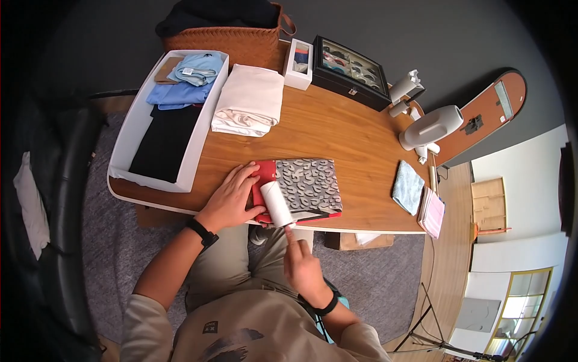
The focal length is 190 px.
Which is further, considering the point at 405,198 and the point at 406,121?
the point at 406,121

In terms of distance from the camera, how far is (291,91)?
0.551 m

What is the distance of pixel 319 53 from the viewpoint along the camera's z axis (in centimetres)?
53.9

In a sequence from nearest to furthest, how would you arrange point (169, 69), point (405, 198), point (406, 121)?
point (169, 69)
point (405, 198)
point (406, 121)

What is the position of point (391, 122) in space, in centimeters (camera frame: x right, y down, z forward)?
(45.1, -30.1, 70.3)

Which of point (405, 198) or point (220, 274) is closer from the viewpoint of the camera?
point (220, 274)

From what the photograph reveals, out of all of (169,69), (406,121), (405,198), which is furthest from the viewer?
(406,121)

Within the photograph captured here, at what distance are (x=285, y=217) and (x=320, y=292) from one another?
0.192 metres

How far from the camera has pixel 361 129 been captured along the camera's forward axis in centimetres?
62.4

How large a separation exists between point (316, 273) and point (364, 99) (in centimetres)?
64.0

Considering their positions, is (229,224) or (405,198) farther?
(405,198)

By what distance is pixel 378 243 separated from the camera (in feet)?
3.915

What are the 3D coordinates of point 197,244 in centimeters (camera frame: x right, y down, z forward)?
(-19.5, 11.4, 33.9)

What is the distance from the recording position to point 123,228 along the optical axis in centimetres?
85.6

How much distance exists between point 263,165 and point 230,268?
12.82 inches

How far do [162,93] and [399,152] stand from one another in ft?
2.852

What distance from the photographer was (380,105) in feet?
2.114

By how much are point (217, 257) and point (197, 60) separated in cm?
56.5

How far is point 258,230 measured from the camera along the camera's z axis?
1046mm

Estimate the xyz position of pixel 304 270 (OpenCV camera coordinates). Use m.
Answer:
(0.027, 0.165, 0.356)

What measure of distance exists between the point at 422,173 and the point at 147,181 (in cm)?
104.1

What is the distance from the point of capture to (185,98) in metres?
0.356

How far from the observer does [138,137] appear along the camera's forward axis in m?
0.351
